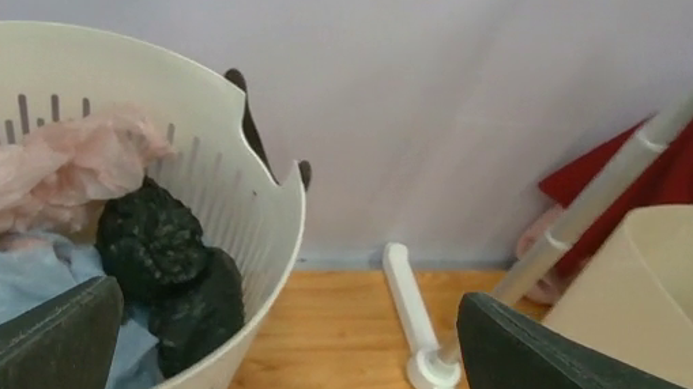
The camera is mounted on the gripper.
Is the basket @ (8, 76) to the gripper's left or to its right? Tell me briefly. Aligning the TCP with the basket @ (8, 76) requires a shift to the left.
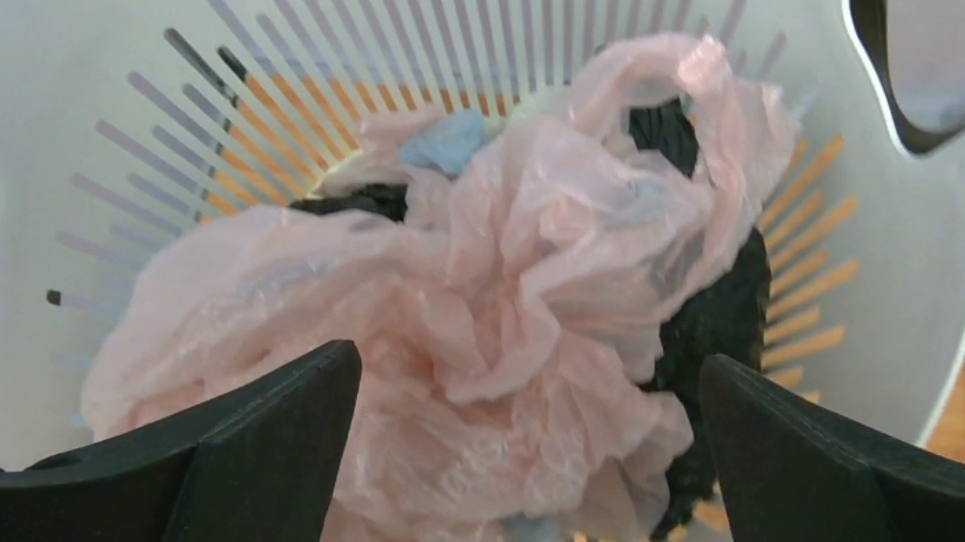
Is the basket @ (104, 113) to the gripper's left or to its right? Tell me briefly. Aligning the TCP with the basket @ (104, 113) requires a shift to the left.
